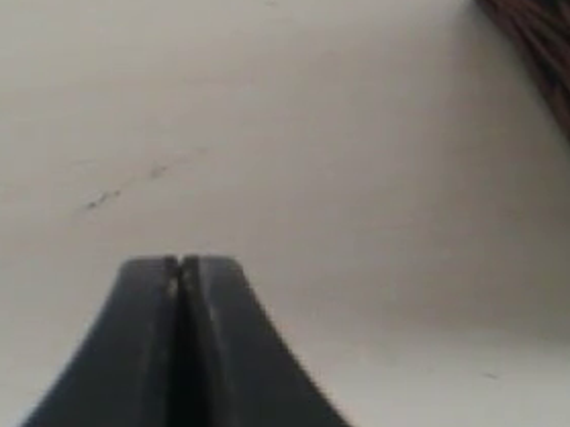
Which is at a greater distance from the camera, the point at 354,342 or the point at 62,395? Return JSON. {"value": "point at 354,342"}
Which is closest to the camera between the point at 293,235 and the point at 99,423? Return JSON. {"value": "point at 99,423"}
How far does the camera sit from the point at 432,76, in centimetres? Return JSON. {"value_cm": 43.9}
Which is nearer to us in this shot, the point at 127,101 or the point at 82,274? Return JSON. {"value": "point at 82,274"}
